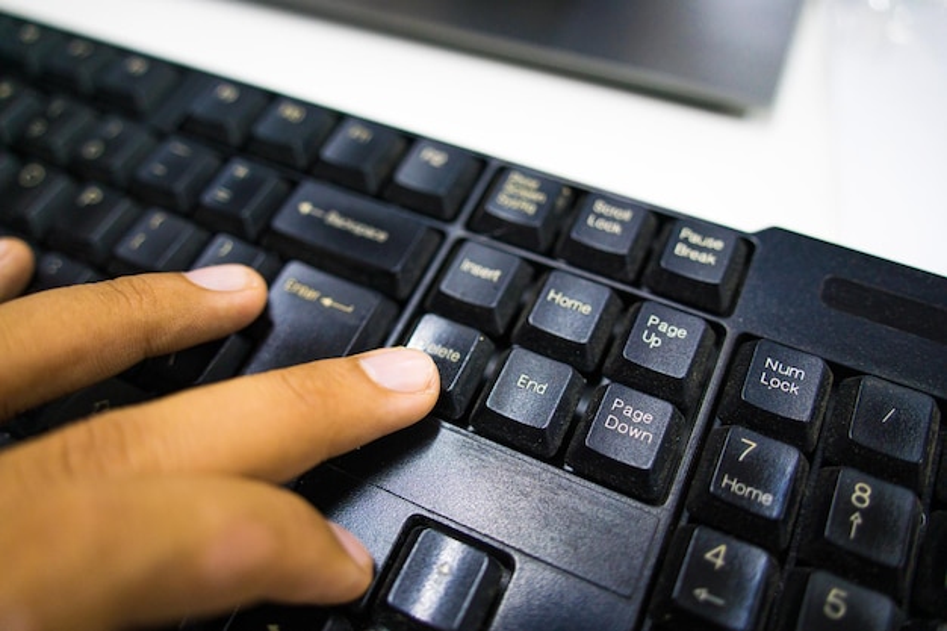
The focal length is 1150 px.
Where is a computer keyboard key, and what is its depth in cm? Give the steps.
Position in the image: (353, 236)
Edges: (277, 212), (428, 261)
Size in the image = √((428 - 277)² + (261 - 212)²) = 159 px
Real size ≈ 3.4 cm
Distance from the camera = focal length × real size / size in the image = 1150 × 3.4 / 159 = 24.6 cm
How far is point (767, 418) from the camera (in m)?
0.209
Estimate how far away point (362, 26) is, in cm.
29.2
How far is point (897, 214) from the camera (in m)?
0.241
